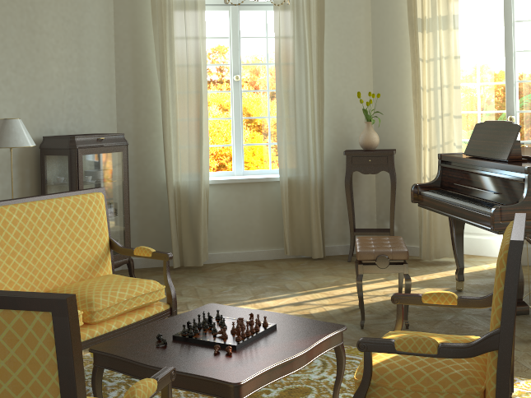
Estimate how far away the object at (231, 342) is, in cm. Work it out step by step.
Endpoints: (172, 340), (276, 325)
True size ≈ 50.6 cm
Size in the image = √((276 - 172)² + (340 - 325)²) = 105 px
Focal length ≈ 730 px
Distance = focal length × true size / size in the image = 730 × 50.6 / 105 = 351.8 cm
